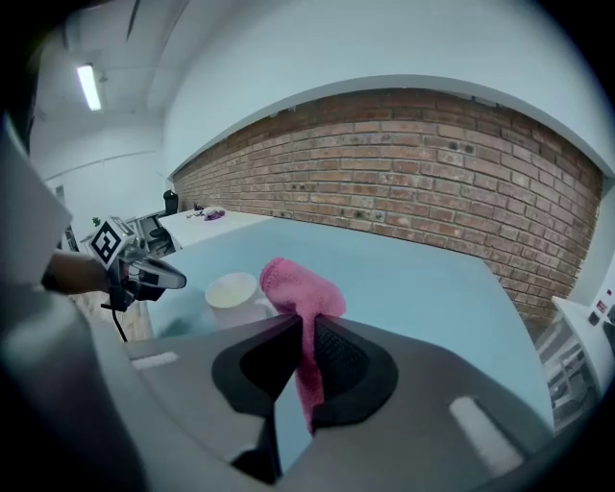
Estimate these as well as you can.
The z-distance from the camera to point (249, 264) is 16.5 inches.
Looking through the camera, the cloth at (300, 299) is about 4.2 inches away.
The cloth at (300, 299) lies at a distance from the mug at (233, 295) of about 5.2 inches.
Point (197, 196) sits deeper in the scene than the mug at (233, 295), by 60.4 inches.
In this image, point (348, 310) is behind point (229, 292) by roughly 2.9 inches.
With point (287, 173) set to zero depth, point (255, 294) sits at -23.0 inches.
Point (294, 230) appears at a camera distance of 27.8 inches.
